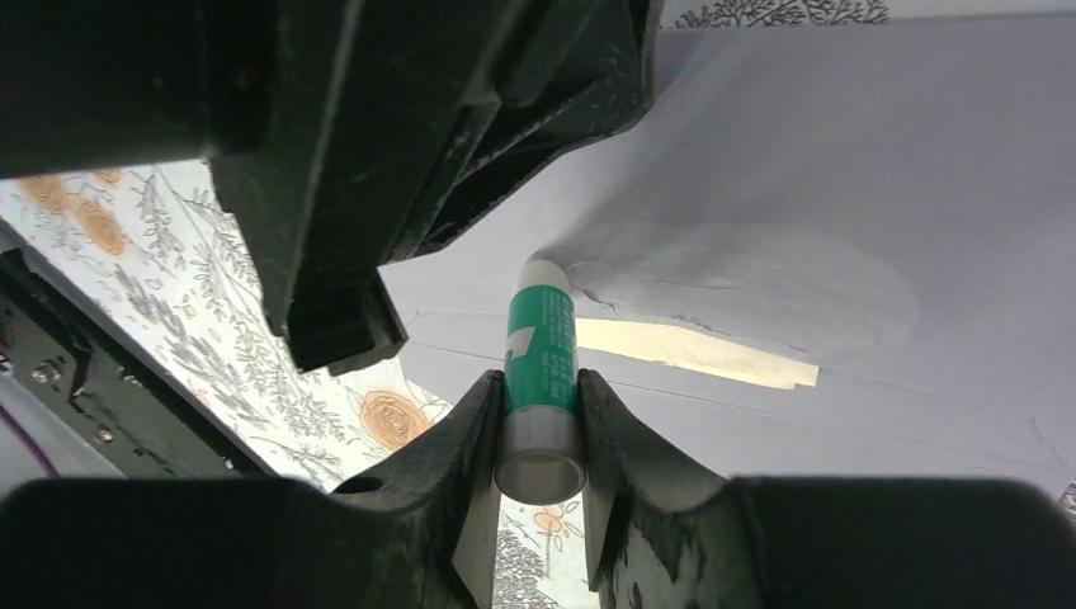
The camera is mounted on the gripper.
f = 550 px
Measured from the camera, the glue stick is 5.4 in away.
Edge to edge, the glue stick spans 0.7 in.
